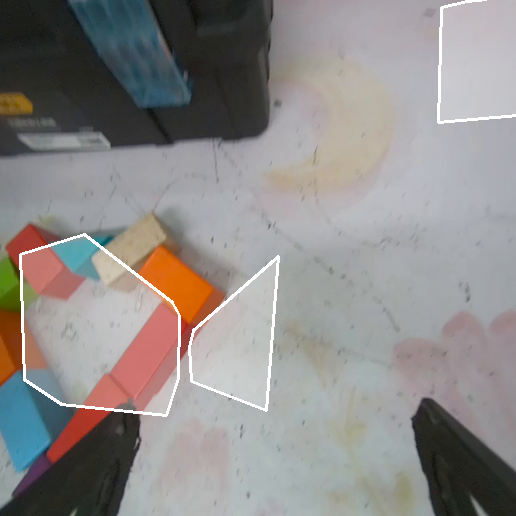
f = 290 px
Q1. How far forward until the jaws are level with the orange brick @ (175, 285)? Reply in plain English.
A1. Along where the gripper points, the separation between its tips and the orange brick @ (175, 285) is 124mm.

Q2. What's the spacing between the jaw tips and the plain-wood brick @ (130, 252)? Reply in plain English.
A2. From the fingertips, the distance to the plain-wood brick @ (130, 252) comes to 186mm.

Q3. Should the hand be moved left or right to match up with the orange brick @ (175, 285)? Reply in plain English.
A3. For alignment with the orange brick @ (175, 285), the direction of travel is left.

